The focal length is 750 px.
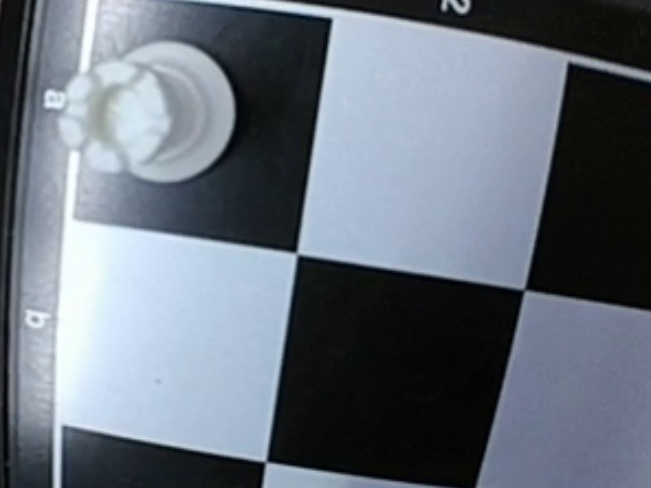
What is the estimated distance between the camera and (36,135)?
0.097m

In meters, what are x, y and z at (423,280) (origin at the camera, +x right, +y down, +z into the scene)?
(0.013, 0.005, 0.100)

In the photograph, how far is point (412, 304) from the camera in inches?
3.96

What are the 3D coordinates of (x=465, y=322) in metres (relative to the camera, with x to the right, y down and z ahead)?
(0.019, 0.011, 0.101)

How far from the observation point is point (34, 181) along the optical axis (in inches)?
3.87

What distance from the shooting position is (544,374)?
4.03 inches

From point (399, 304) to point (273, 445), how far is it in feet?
0.090

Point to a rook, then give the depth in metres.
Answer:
(146,111), 0.070 metres

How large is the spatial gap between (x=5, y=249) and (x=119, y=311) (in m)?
0.019

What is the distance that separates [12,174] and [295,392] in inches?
1.98

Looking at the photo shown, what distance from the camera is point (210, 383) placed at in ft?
0.339

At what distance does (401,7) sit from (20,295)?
66mm

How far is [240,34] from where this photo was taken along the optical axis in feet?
0.308

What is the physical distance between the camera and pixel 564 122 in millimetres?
95

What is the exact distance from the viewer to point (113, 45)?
3.71 inches
